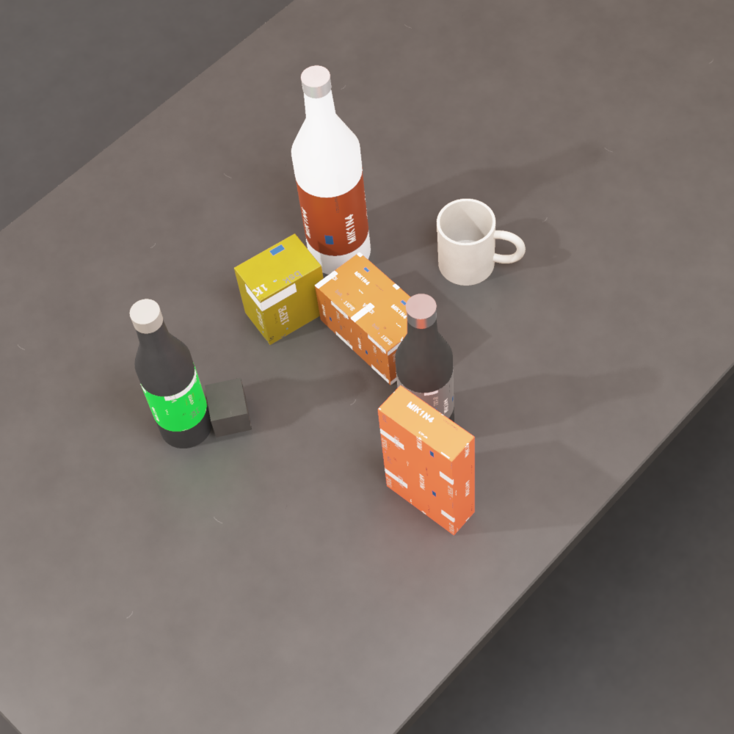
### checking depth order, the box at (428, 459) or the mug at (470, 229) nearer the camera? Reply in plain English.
Of the box at (428, 459) and the mug at (470, 229), the camera is closer to the box.

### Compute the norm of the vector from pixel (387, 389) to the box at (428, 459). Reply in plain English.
The distance separating pixel (387, 389) and the box at (428, 459) is roughly 0.22 meters.

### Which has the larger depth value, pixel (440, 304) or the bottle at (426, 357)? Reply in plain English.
Comparing how far pixel (440, 304) and the bottle at (426, 357) are from the camera, the farther is pixel (440, 304).

